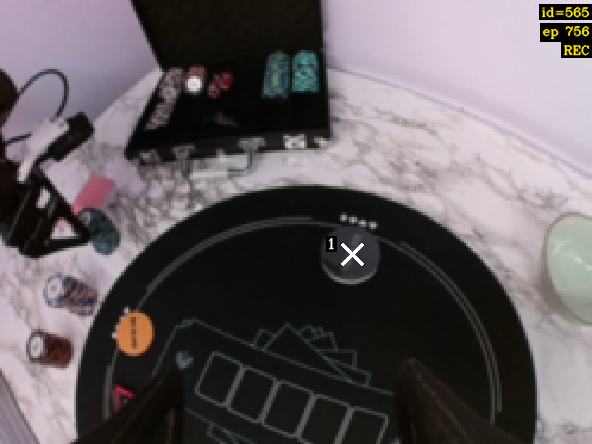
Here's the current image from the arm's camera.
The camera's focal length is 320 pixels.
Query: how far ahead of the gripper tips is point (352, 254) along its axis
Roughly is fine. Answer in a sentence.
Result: Along the tool axis, point (352, 254) sits beyond the tool tip by 207 mm.
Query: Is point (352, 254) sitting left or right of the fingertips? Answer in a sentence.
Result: To bring the tool in line with point (352, 254), nudge it right.
